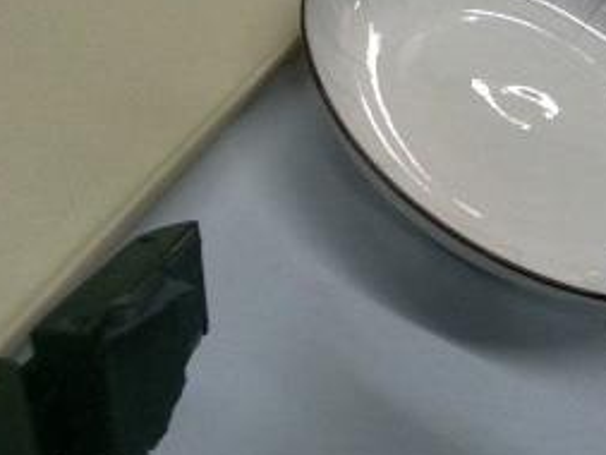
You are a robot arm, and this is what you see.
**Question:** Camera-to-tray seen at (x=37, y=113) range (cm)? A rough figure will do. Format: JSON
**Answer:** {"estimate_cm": 16}

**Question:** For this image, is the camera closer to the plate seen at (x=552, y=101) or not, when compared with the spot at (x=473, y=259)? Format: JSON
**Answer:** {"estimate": false}

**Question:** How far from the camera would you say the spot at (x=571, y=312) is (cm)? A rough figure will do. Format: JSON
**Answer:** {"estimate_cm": 16}

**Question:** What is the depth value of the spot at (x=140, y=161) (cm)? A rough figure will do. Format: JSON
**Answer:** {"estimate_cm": 16}

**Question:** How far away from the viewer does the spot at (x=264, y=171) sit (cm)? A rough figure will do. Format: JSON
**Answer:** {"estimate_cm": 16}

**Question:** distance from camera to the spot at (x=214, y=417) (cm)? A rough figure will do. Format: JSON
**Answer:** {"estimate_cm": 13}

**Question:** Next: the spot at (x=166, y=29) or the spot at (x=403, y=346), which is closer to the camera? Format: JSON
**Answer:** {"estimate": "spot at (x=403, y=346)"}

